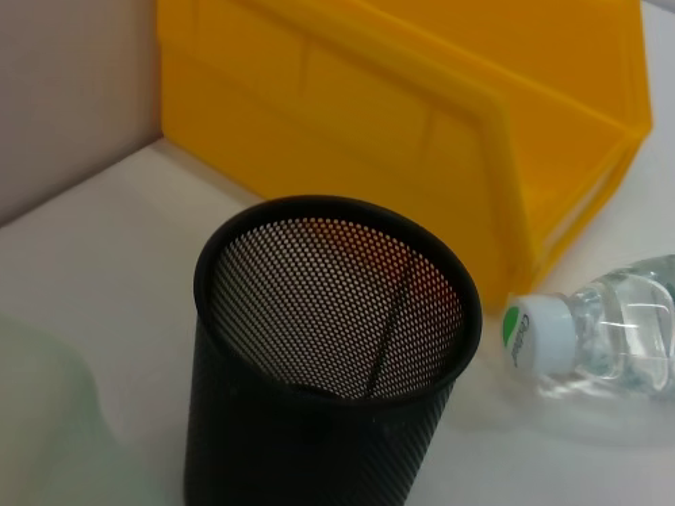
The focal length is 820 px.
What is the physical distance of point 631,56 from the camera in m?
0.399

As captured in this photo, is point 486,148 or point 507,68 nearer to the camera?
point 486,148

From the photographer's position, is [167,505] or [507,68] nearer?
[167,505]

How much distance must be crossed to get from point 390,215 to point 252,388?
0.081 metres

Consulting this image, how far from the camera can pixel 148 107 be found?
0.423 meters

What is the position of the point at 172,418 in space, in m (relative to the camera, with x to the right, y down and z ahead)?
(-0.064, 0.064, 0.317)

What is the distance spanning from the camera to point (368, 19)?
0.465 meters

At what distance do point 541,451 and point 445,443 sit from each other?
0.129 feet

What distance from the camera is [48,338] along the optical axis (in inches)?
10.75

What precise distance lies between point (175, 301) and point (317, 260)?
0.105 m

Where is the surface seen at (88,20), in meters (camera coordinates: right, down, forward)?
(-0.110, -0.103, 0.364)

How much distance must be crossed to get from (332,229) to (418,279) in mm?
33

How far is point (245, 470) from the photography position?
241 mm

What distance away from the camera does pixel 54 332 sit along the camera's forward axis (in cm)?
33.8

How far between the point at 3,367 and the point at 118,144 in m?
0.175

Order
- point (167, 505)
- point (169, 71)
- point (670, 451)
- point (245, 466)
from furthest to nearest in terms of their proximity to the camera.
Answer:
point (169, 71)
point (670, 451)
point (167, 505)
point (245, 466)

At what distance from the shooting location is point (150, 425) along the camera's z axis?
31.3cm

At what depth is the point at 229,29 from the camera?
36.3cm

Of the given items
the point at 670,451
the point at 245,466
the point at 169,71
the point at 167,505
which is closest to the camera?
the point at 245,466

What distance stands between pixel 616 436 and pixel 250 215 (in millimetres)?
191

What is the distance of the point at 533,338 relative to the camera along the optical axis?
1.085ft

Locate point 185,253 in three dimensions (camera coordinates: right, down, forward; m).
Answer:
(-0.071, 0.000, 0.382)

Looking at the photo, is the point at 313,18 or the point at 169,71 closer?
the point at 313,18
